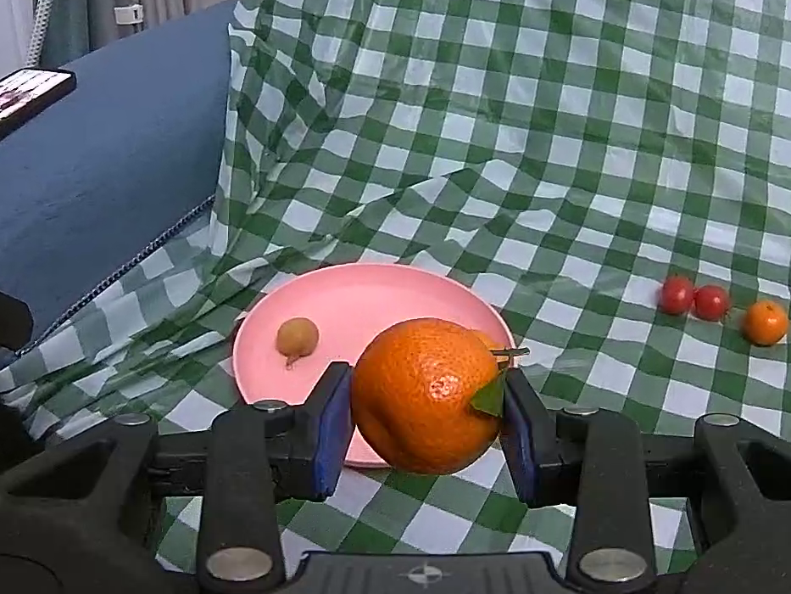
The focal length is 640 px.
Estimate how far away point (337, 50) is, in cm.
71.2
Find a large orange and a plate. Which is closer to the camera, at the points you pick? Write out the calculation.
Large orange: pixel (426, 392), depth ≈ 12.5 cm
Plate: pixel (348, 294), depth ≈ 50.7 cm
Compare the depths: 12.5 < 50.7
Closer: large orange
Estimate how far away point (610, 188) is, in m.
0.661
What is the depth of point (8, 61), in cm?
102.0
